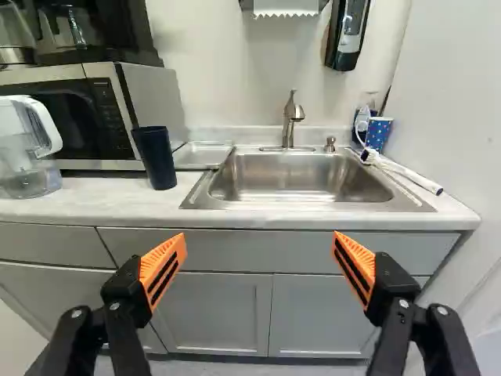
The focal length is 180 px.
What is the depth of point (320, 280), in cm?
49.0
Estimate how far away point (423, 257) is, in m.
0.449
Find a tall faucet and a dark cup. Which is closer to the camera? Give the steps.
Tall faucet: at (293, 111), depth ≈ 59.5 cm
Dark cup: at (152, 141), depth ≈ 44.7 cm
Depths: 44.7 < 59.5
Closer to the camera: dark cup
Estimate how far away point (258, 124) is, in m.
0.869
